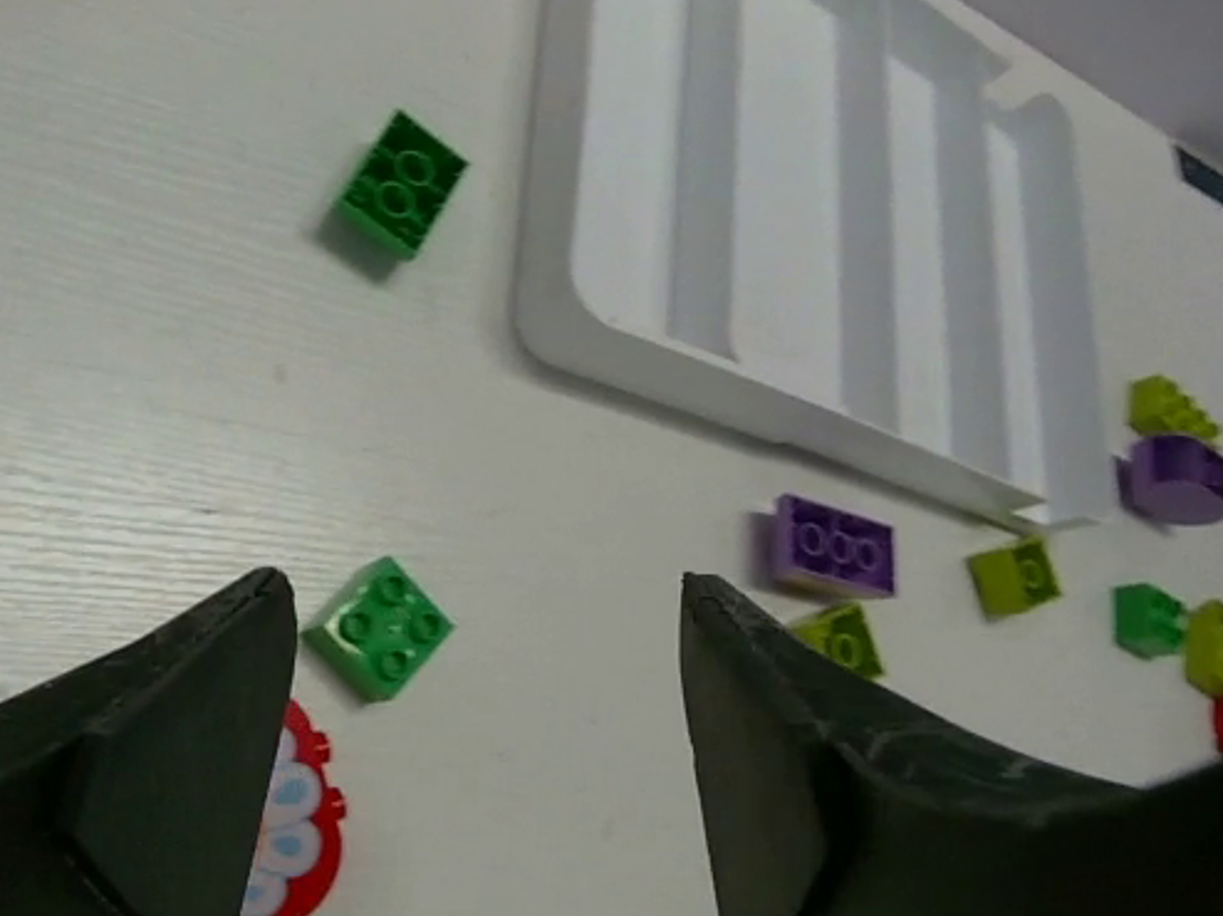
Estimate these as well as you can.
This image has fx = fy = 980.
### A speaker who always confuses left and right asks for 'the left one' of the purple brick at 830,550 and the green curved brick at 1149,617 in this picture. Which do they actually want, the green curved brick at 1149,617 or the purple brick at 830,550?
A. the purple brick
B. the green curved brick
B

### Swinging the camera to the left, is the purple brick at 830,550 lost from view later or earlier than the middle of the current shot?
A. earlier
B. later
A

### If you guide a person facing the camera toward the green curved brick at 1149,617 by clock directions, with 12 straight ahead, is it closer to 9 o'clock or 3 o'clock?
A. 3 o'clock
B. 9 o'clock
B

